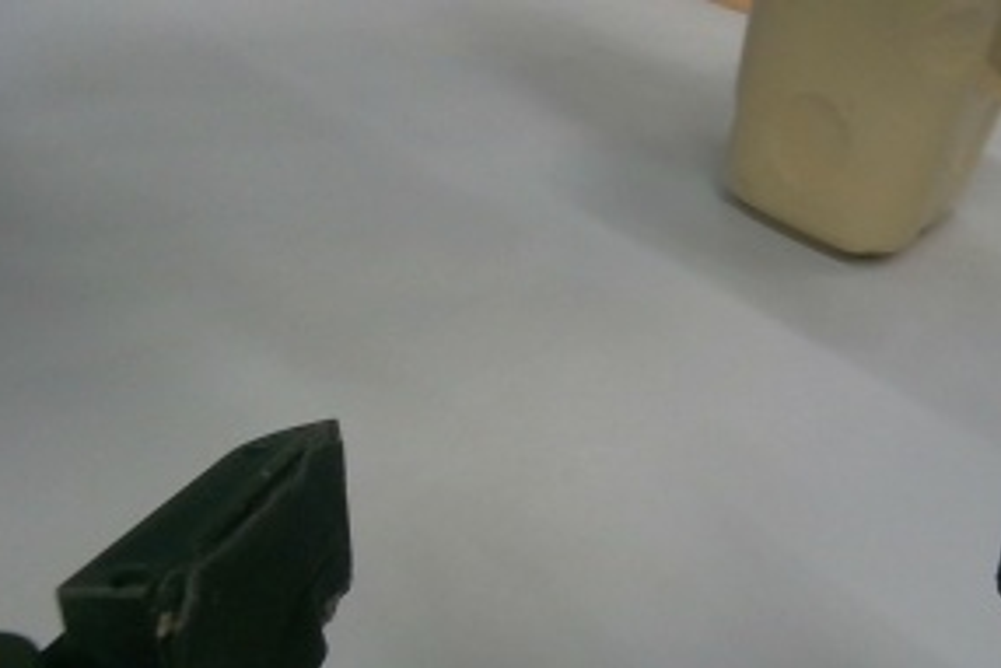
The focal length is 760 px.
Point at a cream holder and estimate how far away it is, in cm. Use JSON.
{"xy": [869, 113], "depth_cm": 24.6}
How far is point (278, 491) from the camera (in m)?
0.075
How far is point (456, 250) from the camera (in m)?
0.285
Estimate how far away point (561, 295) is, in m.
0.269
